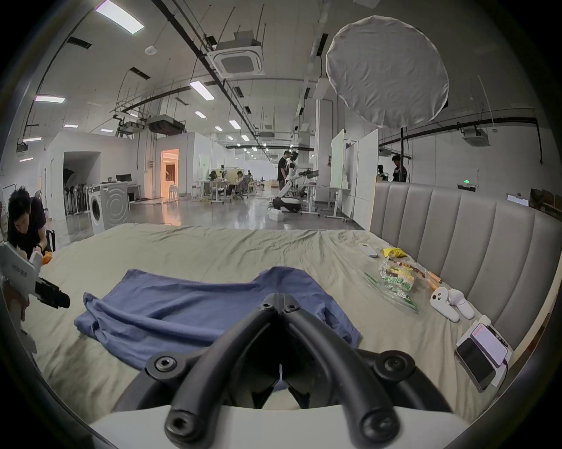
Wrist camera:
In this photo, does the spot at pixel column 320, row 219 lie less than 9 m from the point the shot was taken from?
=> yes
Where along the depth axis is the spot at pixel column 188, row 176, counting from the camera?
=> The camera is 6.21 m from the spot at pixel column 188, row 176.
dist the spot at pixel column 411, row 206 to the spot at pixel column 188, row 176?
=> I get 7.48 m.
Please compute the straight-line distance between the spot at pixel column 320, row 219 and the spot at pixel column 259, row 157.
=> 4.98 m or so.
